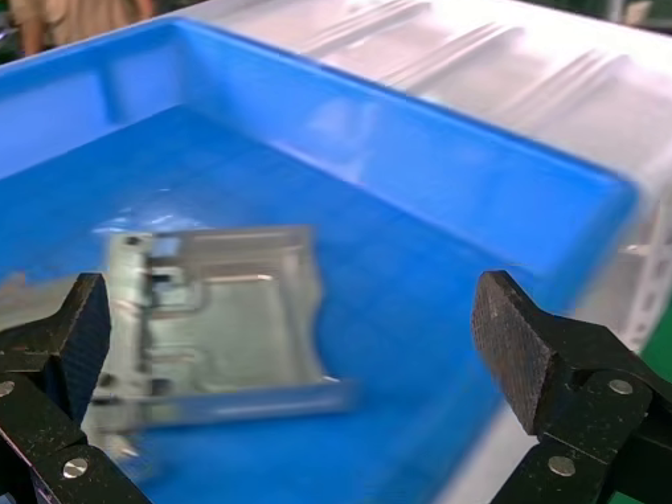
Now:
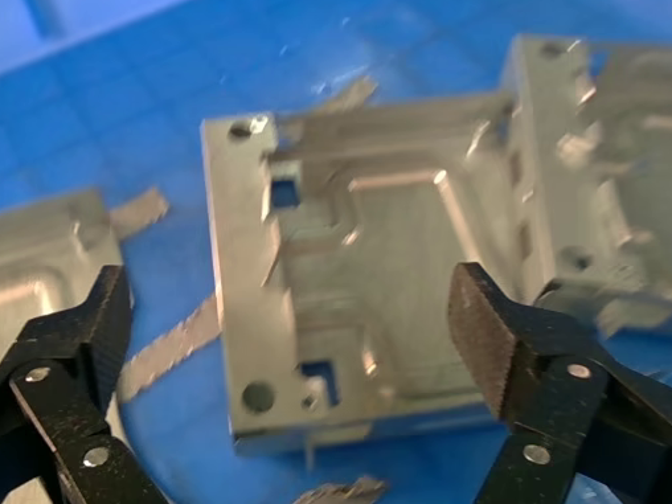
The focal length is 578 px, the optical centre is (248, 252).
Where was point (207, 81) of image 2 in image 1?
out of view
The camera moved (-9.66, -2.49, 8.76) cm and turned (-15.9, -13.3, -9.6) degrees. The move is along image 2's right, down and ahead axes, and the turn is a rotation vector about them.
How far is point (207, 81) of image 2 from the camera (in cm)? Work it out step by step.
Same point in image 1: out of view, so can't triangulate
Depth by eye ≈ 28.1 cm
